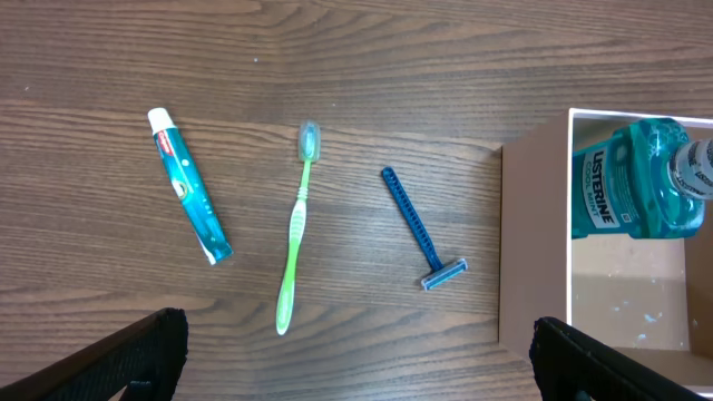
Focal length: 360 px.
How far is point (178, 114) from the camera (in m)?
0.332
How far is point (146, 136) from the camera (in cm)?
32.8
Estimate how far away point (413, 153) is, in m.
0.341
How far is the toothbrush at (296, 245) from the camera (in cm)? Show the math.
Physical size: about 18.4 cm
Edge pixels: (285, 333), (312, 122)
Apparent size = sqrt((312 - 285)^2 + (333 - 122)^2) = 213 px
Depth = focal length * physical size / apparent size = 360 * 18.4 / 213 = 31.1 cm
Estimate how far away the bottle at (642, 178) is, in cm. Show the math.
Physical size: about 7.3 cm
Edge pixels: (642, 120), (642, 237)
Apparent size = 237 - 120 = 117 px
Depth = focal length * physical size / apparent size = 360 * 7.3 / 117 = 22.5 cm
